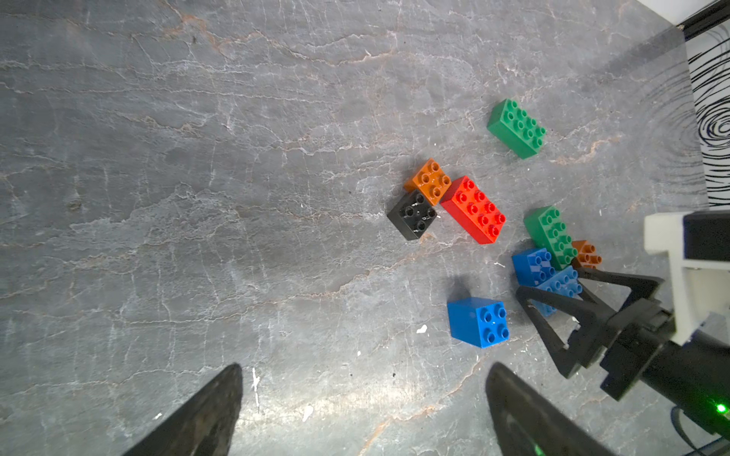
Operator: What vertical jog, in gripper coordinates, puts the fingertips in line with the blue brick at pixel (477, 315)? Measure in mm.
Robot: 72 down
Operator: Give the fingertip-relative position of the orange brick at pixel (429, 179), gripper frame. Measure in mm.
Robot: 63 right, 21 up, 169 forward
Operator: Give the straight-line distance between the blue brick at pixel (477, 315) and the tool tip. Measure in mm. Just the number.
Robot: 160
